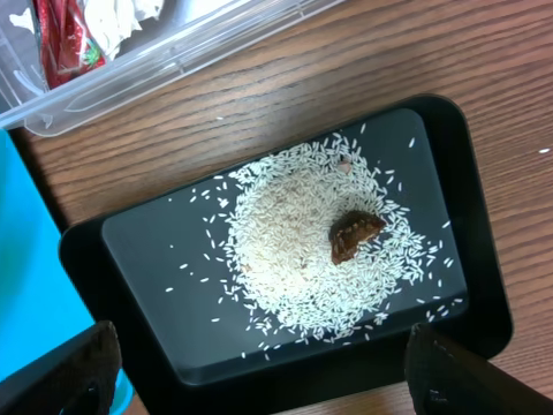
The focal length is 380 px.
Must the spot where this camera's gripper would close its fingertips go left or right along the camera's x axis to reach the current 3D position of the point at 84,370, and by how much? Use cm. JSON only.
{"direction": "left", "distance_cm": 3.6}

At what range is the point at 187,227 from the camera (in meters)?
0.282

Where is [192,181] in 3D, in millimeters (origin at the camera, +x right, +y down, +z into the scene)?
(-59, -18, 262)

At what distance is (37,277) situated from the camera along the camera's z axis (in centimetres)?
29.9

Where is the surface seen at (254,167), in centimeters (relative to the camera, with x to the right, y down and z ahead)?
(-1.6, -2.8, 26.6)

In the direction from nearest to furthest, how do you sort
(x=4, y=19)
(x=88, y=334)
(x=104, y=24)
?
(x=88, y=334) → (x=104, y=24) → (x=4, y=19)

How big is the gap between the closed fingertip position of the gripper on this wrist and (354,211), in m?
0.185

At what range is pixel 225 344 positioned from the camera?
312 mm

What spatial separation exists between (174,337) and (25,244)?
0.142 metres

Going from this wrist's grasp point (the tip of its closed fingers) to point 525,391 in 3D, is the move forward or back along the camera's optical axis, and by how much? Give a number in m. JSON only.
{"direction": "back", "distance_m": 0.032}

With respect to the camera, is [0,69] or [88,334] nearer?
[88,334]

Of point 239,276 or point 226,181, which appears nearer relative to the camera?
point 226,181

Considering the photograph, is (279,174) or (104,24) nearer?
(104,24)

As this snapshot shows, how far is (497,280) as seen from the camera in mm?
249

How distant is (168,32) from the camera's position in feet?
0.784

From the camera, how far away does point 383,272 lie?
0.940 feet

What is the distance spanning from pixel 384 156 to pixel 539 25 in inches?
4.78

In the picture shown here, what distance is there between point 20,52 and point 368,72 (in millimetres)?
235

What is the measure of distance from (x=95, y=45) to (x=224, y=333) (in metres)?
0.231

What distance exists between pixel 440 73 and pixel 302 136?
0.098 metres

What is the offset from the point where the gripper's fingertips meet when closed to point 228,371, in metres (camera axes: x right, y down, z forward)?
(-0.037, 0.107, 0.226)

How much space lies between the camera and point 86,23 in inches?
8.23

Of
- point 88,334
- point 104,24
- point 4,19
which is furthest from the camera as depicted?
point 4,19

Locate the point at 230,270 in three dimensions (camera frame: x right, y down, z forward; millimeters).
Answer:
(-36, 49, 290)

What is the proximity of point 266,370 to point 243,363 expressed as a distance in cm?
2.0

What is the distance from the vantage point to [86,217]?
28.5 cm

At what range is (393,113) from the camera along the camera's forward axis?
0.253m
